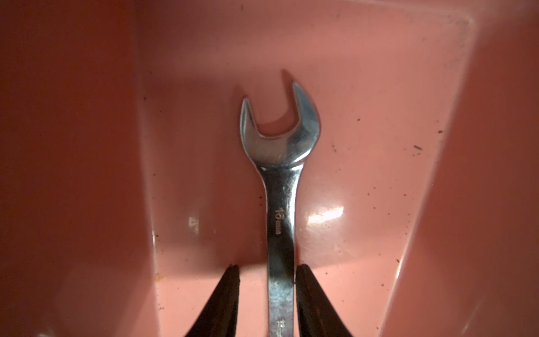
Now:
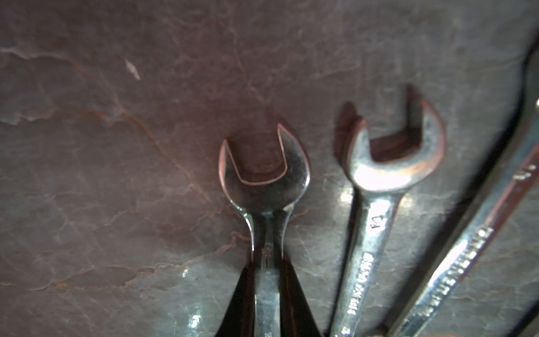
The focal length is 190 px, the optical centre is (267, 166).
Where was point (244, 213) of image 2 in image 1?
moved
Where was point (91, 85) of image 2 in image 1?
out of view
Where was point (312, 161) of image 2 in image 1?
moved
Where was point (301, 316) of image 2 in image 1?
on the gripper
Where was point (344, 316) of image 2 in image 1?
out of view
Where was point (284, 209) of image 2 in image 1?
moved
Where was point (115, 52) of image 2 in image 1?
out of view
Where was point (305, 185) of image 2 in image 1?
moved
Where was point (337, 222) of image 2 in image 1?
moved
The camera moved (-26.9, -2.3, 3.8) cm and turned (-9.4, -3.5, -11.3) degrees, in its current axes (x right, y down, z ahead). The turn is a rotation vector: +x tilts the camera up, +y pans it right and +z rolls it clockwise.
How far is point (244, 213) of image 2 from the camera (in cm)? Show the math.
Same point in image 1: it moved, so can't triangulate
Depth ≈ 7.8 cm
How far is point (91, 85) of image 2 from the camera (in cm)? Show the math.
Same point in image 1: out of view, so can't triangulate
Depth ≈ 6.6 cm
